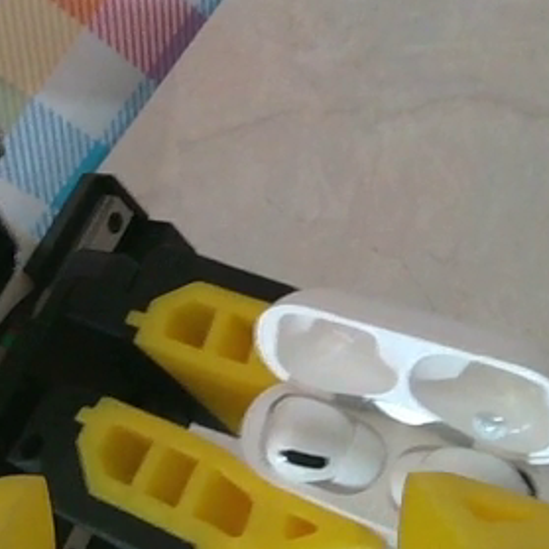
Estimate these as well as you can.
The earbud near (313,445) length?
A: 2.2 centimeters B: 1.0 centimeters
A
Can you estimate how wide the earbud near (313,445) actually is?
1.4 centimeters
